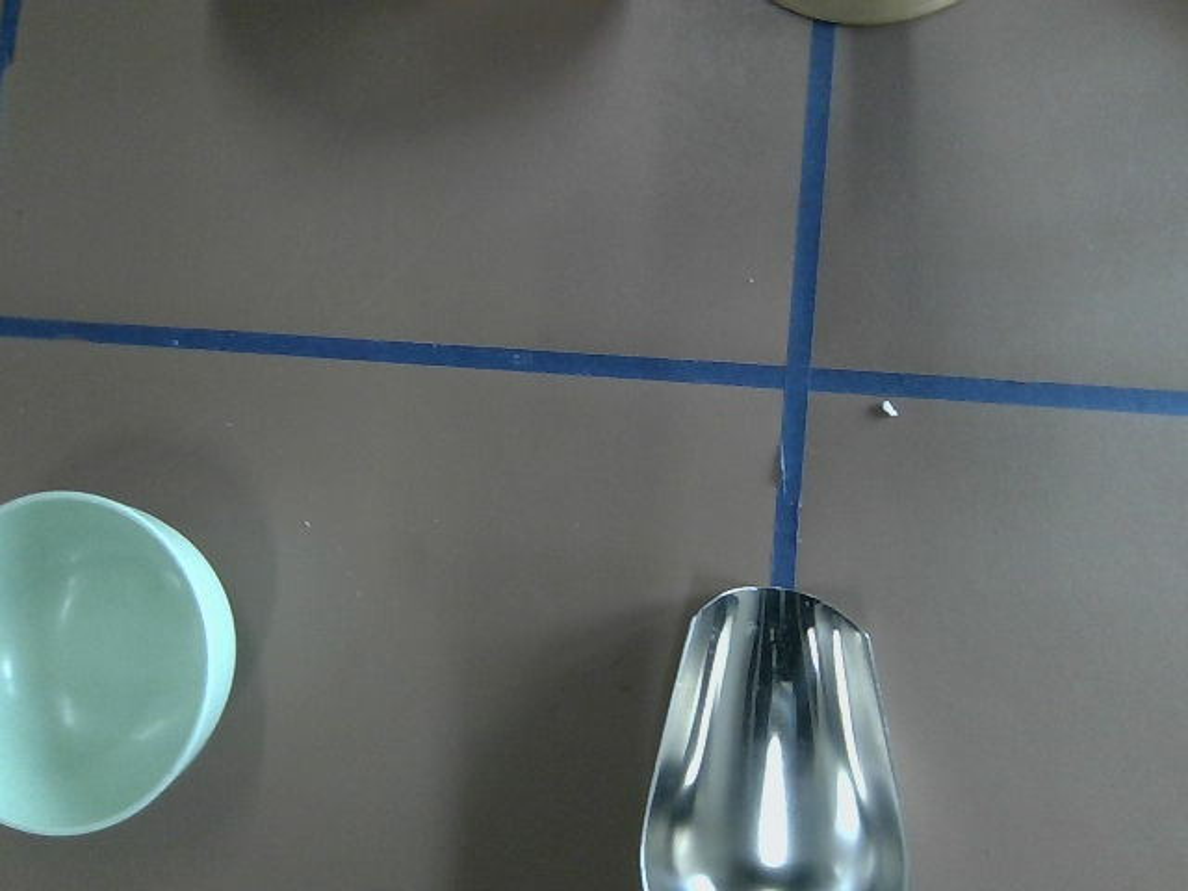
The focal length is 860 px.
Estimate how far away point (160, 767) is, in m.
0.376
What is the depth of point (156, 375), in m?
0.406
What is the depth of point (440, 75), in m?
0.397
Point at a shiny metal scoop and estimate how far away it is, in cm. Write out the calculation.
Location: (778, 760)
Edges: (661, 738), (886, 738)
Apparent size = 886 - 661 = 225 px
Physical size ≈ 8.8 cm
Distance = focal length × physical size / apparent size = 860 × 8.8 / 225 = 33.6 cm
